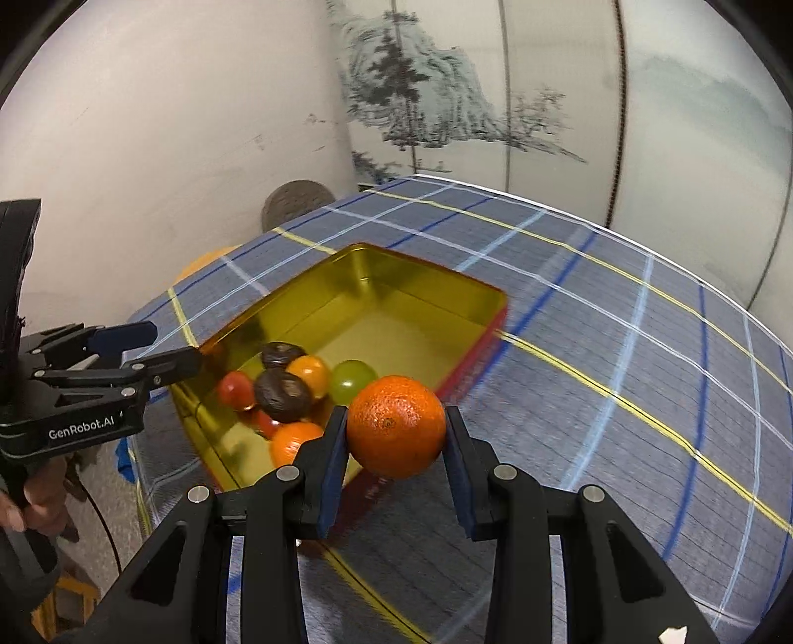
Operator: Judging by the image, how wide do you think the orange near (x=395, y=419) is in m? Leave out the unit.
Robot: 0.03
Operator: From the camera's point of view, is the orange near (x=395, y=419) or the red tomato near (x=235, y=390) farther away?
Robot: red tomato
